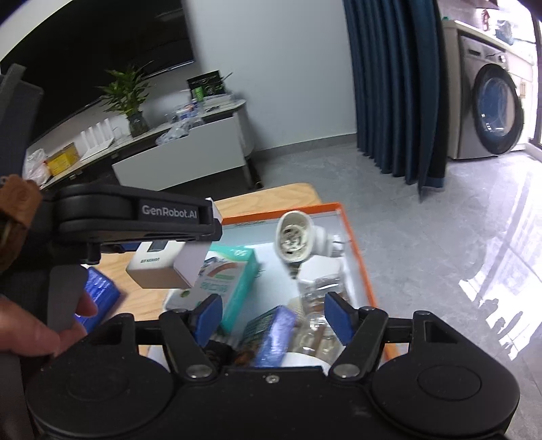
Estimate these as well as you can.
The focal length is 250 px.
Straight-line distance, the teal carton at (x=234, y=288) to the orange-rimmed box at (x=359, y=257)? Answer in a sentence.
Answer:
The orange-rimmed box at (x=359, y=257) lies at a distance from the teal carton at (x=234, y=288) of about 0.124 m.
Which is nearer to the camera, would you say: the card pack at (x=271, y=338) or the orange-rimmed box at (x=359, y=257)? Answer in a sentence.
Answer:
Depth-wise, of the card pack at (x=271, y=338) and the orange-rimmed box at (x=359, y=257), the nearer is the card pack.
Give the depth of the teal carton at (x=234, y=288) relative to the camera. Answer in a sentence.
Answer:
The distance between the lens and the teal carton at (x=234, y=288) is 0.241 m.
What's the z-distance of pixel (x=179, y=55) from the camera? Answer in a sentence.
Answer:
The image puts pixel (x=179, y=55) at a depth of 1.044 m.
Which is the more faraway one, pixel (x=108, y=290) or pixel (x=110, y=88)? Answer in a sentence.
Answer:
Of pixel (x=108, y=290) and pixel (x=110, y=88), the one sitting further away is pixel (x=110, y=88).
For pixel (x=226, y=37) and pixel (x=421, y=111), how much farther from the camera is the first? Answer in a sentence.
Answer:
From the viewpoint, pixel (x=226, y=37) is farther than pixel (x=421, y=111) by approximately 0.257 m.
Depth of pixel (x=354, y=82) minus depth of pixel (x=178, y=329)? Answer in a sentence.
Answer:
Seen from the camera, pixel (x=354, y=82) lies further off than pixel (x=178, y=329) by about 1.145 m.
